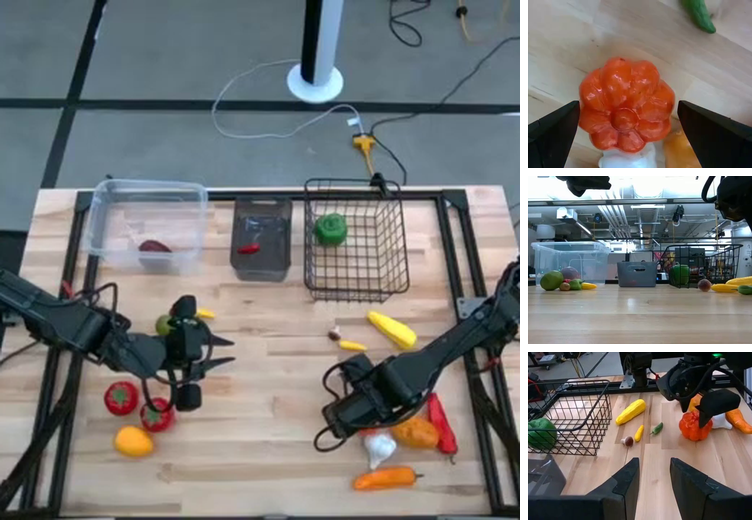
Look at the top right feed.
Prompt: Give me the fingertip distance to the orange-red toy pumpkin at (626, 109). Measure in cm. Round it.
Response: 1 centimeter

